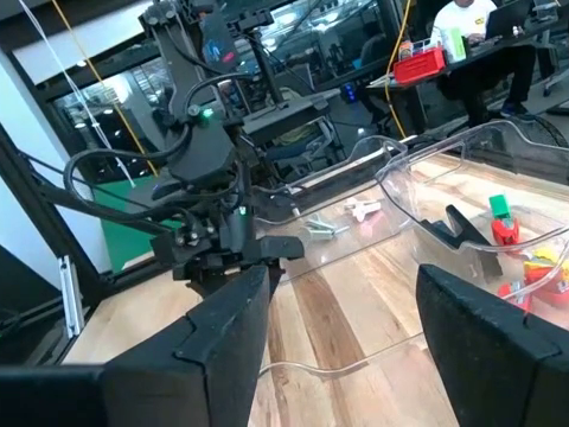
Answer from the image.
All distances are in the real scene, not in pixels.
Next, the distance between the point at (300, 49) and the point at (39, 106). Answer: 8 ft
Report the point-to-point distance between the point at (493, 68) and the point at (378, 345). Answer: I get 10 ft.
What is the direct line distance between the point at (382, 114) and the point at (13, 84)? Answer: Around 10 ft, point to point.
